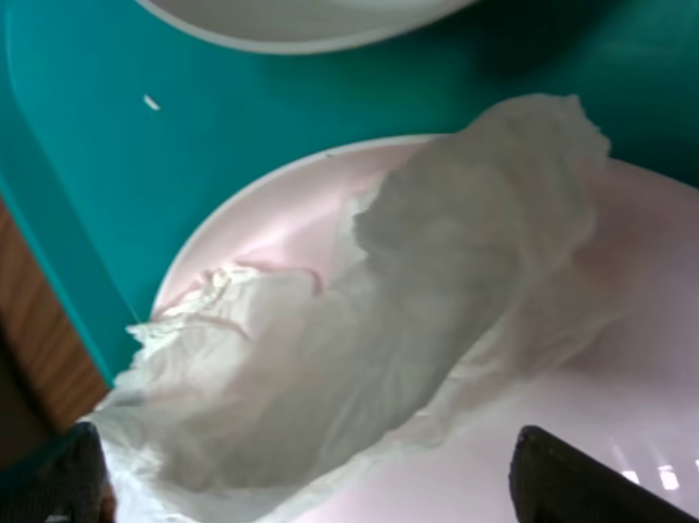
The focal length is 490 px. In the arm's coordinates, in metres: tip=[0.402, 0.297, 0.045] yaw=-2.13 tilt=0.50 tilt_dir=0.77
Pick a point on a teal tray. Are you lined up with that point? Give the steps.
Teal tray: pixel (115, 172)
Where the gripper would land: (391, 345)
Error right in the picture ~ -0.101 m
Error up in the picture ~ 0.043 m
Picture right, in the arm's axes = (cos(yaw), sin(yaw)) = (cos(-2.13), sin(-2.13)) = (-0.531, -0.848)
Picture up, in the arm's axes = (-sin(yaw), cos(yaw)) = (0.848, -0.531)
Move = error right * picture right + error up * picture up = -0.101 * (-0.531, -0.848) + 0.043 * (0.848, -0.531) = (0.090, 0.063) m
New position = tip + move = (0.402, 0.297) + (0.090, 0.063) = (0.492, 0.360) m
Length of the move = sqrt(0.090**2 + 0.063**2) = 0.110 m
Lined up (within 0.02 m)? 0.110 >= 0.02, so no
